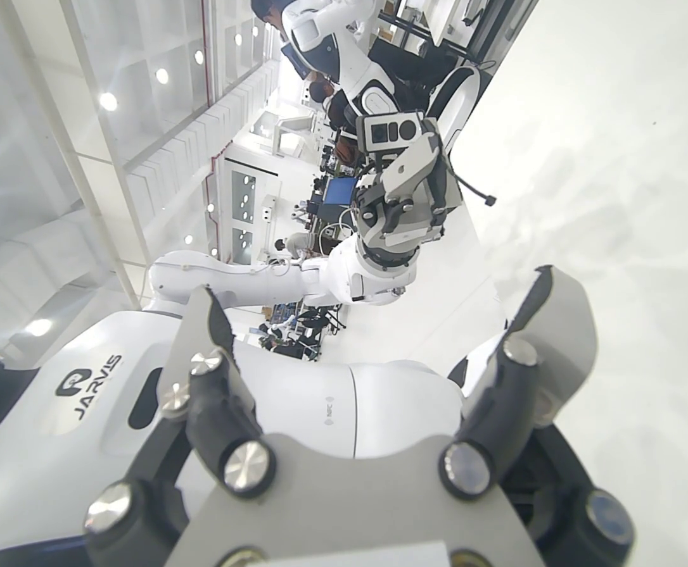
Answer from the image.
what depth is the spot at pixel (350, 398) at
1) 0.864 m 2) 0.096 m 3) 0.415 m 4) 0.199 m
3

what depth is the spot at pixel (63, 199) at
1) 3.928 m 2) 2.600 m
1

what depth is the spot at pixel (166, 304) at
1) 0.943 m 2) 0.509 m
2

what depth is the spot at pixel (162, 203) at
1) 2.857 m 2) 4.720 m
2

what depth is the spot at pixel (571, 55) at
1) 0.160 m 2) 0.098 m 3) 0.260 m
3

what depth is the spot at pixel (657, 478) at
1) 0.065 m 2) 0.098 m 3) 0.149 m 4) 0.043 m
3

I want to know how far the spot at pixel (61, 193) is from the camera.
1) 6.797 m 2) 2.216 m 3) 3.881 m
3

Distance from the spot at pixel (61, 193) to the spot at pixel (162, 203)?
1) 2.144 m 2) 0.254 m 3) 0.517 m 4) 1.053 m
4

